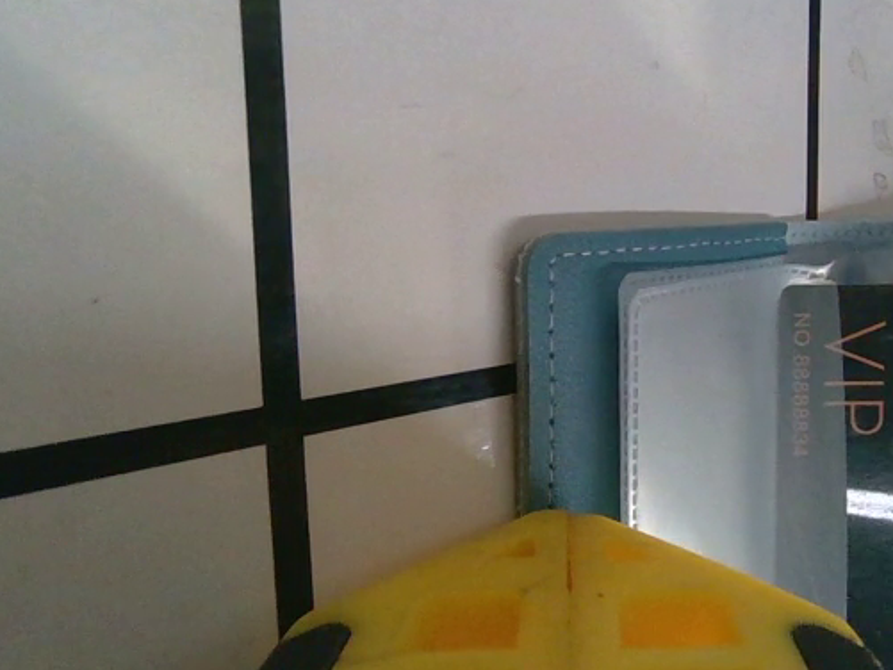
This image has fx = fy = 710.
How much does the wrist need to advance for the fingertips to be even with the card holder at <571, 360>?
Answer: approx. 7 mm
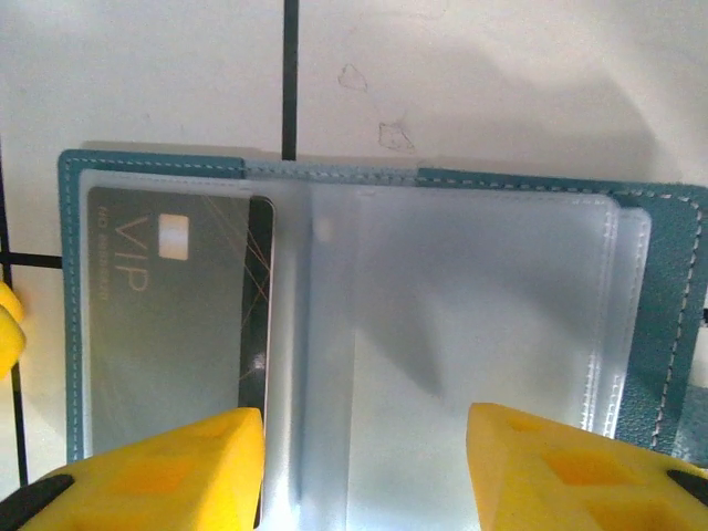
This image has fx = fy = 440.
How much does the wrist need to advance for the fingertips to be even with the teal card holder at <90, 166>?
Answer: approx. 54 mm
